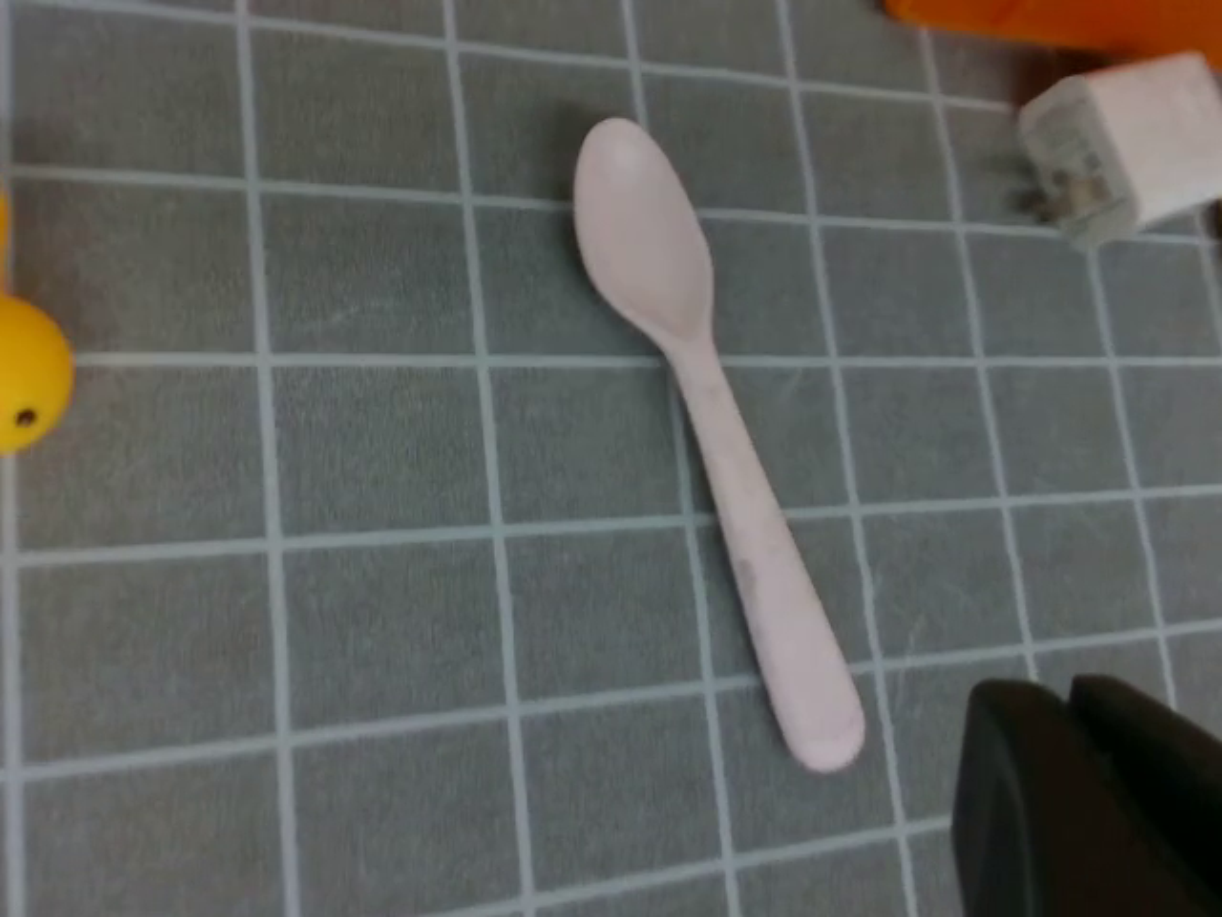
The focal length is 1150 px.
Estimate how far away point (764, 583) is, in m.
0.279
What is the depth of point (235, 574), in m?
0.241
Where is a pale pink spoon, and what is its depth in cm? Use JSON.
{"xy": [711, 430], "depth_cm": 28.1}
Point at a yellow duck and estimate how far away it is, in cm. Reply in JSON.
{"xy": [29, 373], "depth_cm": 21.1}
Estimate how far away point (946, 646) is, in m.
0.306
